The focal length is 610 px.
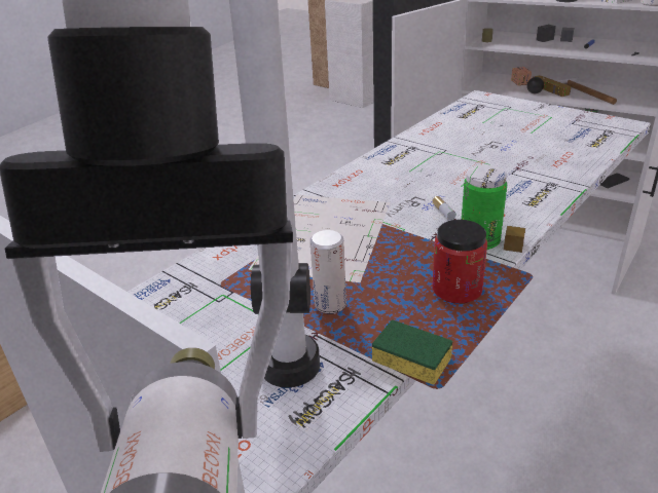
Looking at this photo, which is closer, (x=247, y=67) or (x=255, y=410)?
(x=255, y=410)

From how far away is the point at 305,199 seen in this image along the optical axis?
133.5 centimetres

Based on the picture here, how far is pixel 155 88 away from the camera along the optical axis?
24.4 cm

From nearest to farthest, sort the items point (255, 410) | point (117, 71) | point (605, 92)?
point (117, 71), point (255, 410), point (605, 92)

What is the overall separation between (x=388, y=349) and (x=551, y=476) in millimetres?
1023

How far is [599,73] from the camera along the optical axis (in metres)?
2.532

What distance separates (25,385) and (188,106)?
0.861 m

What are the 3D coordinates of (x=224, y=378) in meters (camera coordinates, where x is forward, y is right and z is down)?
(0.357, -0.061, 0.078)

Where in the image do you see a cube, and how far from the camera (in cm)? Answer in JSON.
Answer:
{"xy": [514, 238], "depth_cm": 111.2}

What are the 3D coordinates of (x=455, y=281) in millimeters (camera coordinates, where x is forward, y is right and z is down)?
(975, 203, 57)

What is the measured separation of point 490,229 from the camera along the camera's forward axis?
1.104 metres

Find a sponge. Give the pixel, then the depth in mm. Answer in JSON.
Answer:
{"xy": [412, 351], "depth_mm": 863}

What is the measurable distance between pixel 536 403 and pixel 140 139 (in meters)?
1.815

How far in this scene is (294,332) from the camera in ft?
2.734

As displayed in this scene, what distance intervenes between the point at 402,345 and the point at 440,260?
6.77 inches

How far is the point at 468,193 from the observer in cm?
108.6

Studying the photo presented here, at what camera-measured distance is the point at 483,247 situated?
3.148 ft

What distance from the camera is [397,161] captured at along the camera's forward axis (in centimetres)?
147.7

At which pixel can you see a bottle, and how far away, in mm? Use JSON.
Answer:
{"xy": [178, 431], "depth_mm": 292}

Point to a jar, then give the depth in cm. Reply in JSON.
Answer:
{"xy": [460, 261], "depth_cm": 95.3}

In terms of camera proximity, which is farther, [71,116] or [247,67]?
[247,67]
